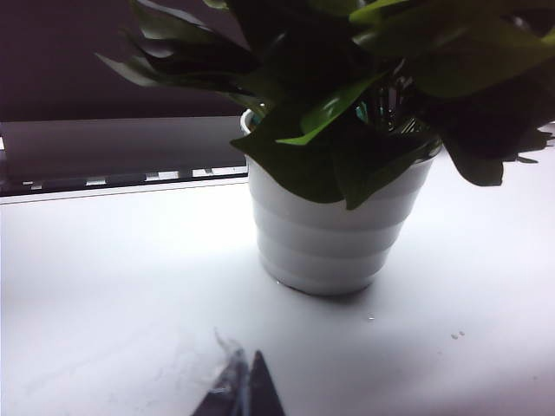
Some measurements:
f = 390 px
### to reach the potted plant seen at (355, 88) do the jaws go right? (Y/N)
Y

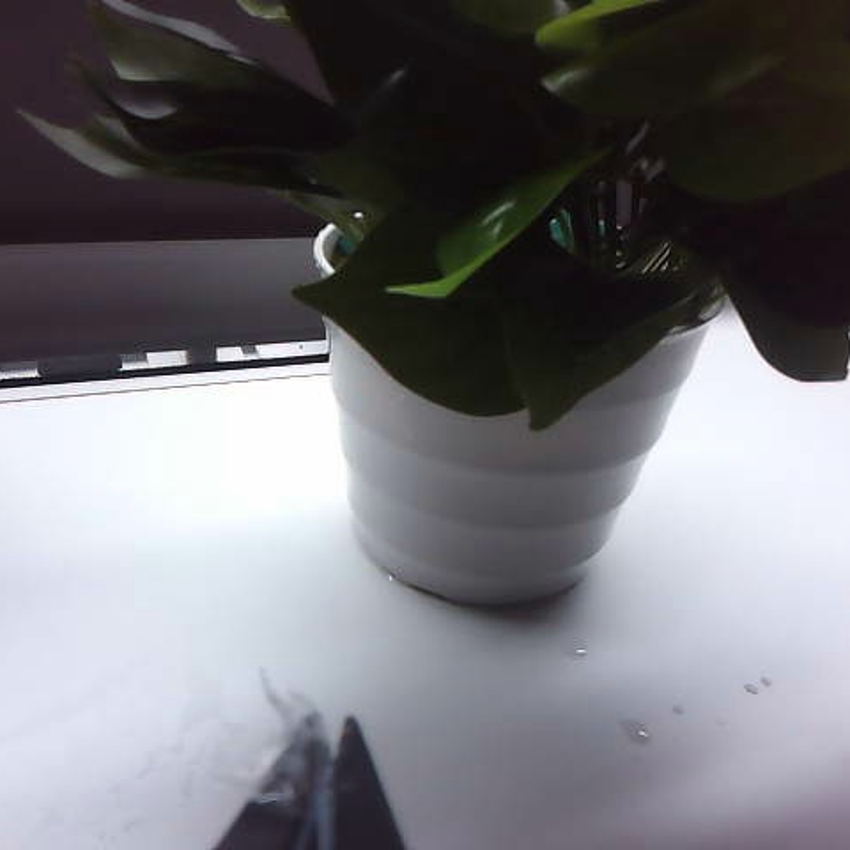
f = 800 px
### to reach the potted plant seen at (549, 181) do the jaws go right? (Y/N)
Y

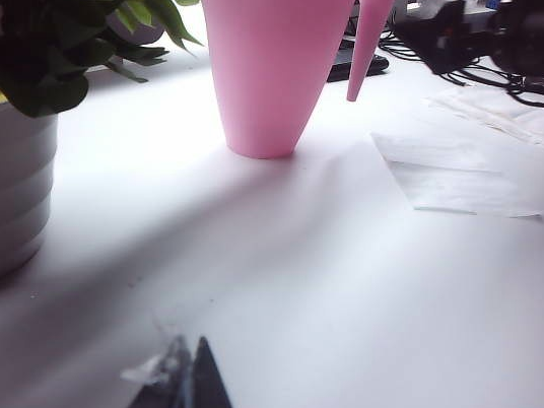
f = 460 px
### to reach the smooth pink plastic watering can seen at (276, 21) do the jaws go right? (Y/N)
Y

